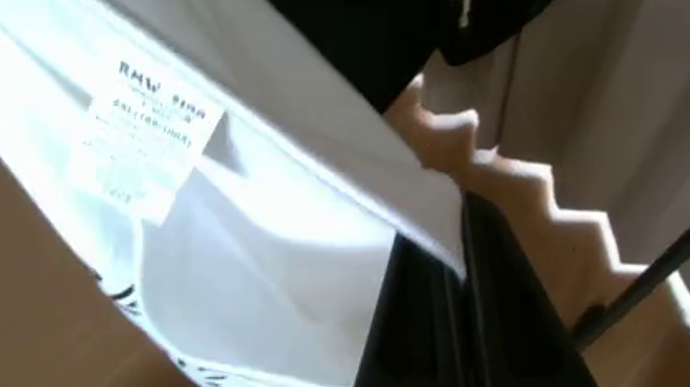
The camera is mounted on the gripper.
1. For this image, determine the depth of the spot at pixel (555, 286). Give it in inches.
It's about 47.5 in away.
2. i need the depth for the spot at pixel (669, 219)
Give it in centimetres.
About 104.2 cm from the camera.
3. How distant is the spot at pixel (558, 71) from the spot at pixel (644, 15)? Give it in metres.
Approximately 0.230 m.
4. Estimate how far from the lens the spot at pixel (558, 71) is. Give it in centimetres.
It's roughly 102.6 cm from the lens.
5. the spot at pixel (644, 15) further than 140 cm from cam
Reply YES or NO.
NO
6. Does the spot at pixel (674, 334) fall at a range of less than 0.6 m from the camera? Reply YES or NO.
NO
